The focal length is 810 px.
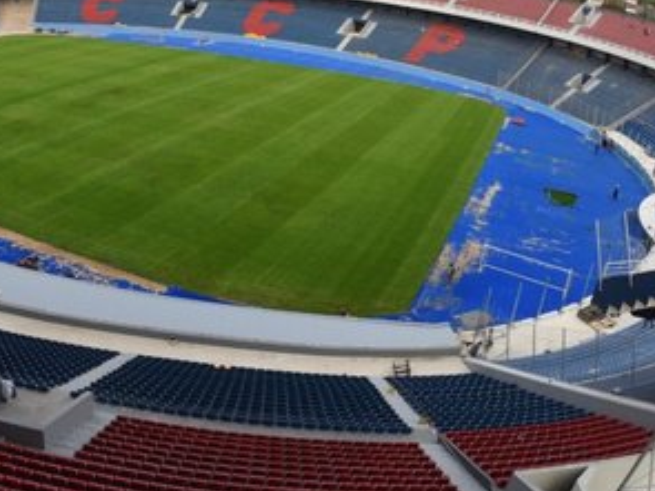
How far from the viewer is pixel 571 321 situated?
85.6 feet

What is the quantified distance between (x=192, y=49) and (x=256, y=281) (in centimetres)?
3537

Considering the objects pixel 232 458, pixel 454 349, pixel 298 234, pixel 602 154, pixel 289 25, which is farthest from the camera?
pixel 289 25

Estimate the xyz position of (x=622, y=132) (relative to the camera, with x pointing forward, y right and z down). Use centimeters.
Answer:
(4722, 1621, -640)

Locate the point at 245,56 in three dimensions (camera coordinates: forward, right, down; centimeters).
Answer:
(5554, -574, -1318)

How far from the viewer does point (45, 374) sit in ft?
57.2

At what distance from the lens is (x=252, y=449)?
576 inches

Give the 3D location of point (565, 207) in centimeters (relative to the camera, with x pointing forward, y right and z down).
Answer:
(3496, 967, -163)

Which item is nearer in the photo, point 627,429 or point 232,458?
point 232,458

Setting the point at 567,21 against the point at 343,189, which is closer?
the point at 343,189

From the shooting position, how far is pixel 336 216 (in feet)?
99.7

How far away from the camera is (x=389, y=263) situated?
27.6 metres

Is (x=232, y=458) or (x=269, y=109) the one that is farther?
(x=269, y=109)

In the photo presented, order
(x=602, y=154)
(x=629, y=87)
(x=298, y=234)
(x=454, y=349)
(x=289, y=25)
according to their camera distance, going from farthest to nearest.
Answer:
(x=289, y=25) → (x=629, y=87) → (x=602, y=154) → (x=298, y=234) → (x=454, y=349)

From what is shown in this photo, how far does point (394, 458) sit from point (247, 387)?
4695mm

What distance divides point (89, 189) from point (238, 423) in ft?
54.8

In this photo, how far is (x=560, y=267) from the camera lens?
96.3 feet

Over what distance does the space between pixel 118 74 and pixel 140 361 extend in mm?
31835

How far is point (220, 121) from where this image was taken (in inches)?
1583

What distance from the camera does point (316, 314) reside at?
78.4 ft

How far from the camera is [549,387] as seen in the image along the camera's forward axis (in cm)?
2015

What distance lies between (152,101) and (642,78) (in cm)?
3045

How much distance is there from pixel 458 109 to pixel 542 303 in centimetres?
2269
